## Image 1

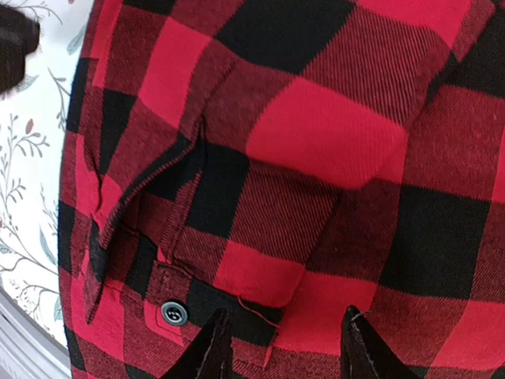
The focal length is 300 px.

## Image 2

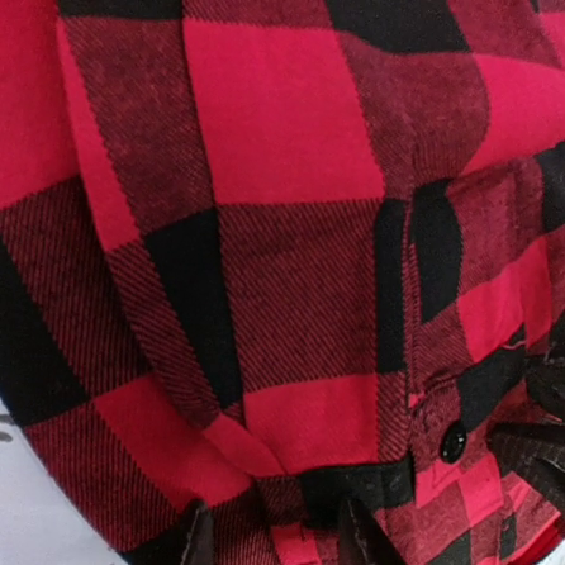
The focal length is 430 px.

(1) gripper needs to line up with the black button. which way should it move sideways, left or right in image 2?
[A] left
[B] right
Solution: B
